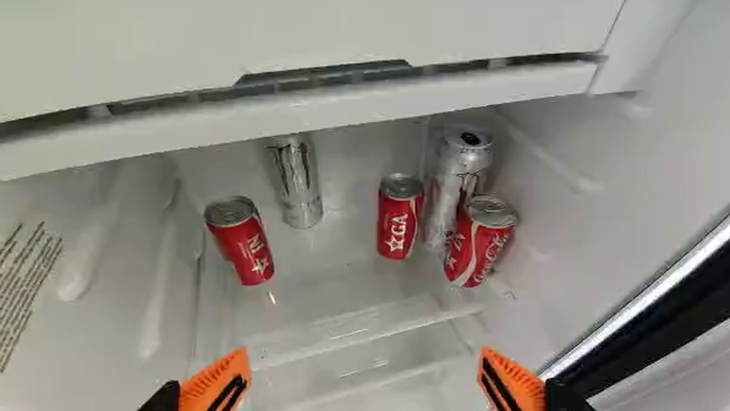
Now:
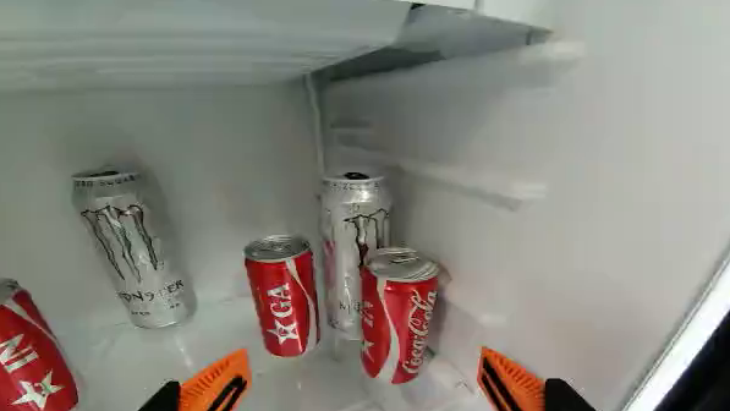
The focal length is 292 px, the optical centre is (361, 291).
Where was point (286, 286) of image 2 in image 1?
[405, 216]
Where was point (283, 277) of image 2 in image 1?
[405, 210]
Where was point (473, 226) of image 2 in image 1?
[548, 196]
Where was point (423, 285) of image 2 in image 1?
[503, 231]
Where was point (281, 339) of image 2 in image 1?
[392, 248]
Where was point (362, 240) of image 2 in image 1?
[464, 188]
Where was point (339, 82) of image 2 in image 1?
hidden
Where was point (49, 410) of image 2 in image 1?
[265, 275]
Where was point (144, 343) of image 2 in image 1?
[285, 235]
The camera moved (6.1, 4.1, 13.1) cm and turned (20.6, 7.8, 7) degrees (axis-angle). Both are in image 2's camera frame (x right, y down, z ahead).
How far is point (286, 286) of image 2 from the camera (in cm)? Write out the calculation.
Same point in image 1: (405, 216)
Lens distortion: small
Without the rotation = (405, 216) rotated by (-20.6, -7.8, -7) degrees = (361, 321)
Shift in x = 361 - 286 = 75 px
Pixels from centre = 361 - 361 = 0 px
Depth = (focal length × move right - pixels from centre × move ahead) / shift = (292 × 6.1 - 0 × 13.1) / 75 = (1781.2 - 0) / 75 = 1781.2 / 75 = 23.7 cm
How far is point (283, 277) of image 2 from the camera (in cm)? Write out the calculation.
Same point in image 1: (405, 210)
Lens distortion: small
Without the rotation = (405, 210) rotated by (-20.6, -7.8, -7) degrees = (360, 315)
Shift in x = 360 - 283 = 77 px
Pixels from centre = 360 - 361 = -1 px
Depth = (focal length × move right - pixels from centre × move ahead) / shift = (292 × 6.1 - (-1) × 13.1) / 77 = (1781.2 - (-13.1)) / 77 = 1794.3 / 77 = 23.3 cm
